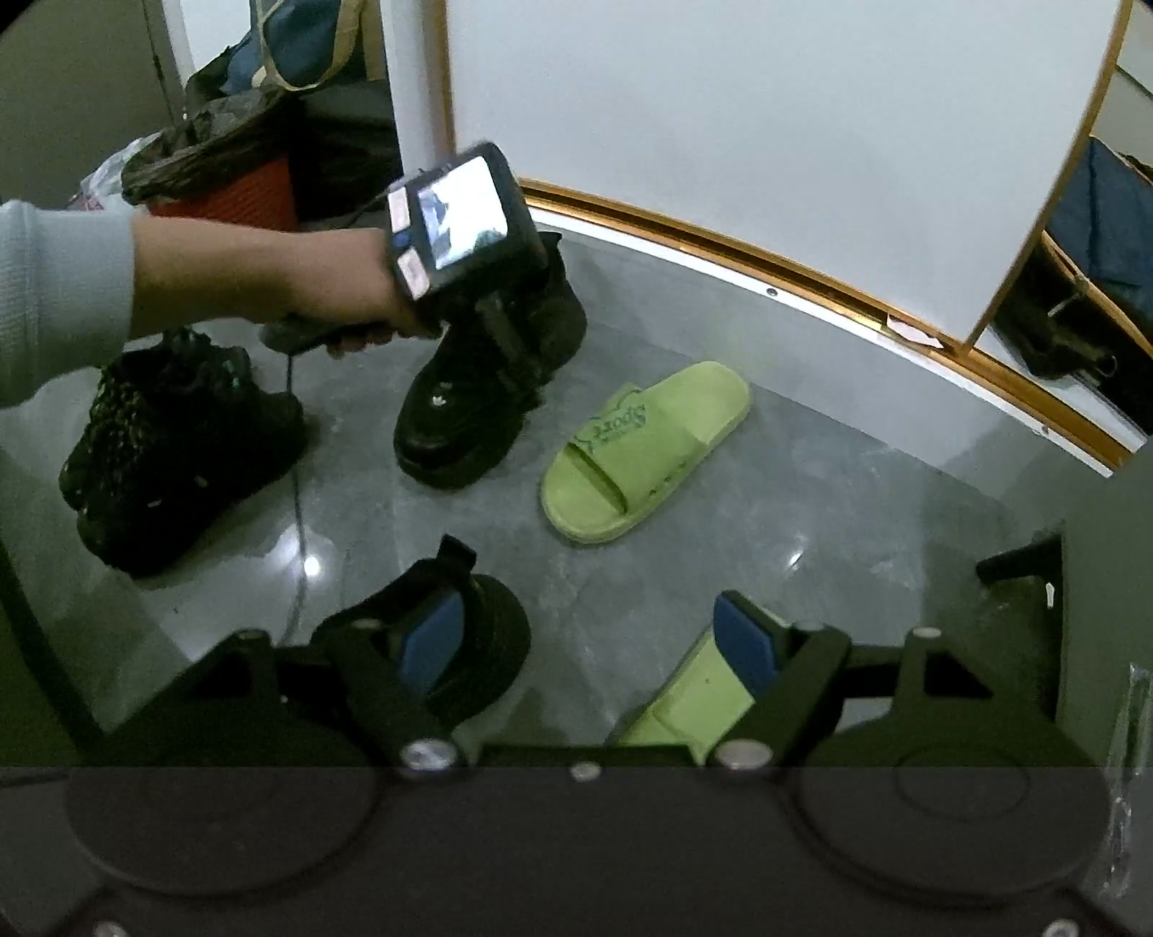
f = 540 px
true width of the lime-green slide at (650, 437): 8.9 cm
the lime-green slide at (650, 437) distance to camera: 44.1 cm
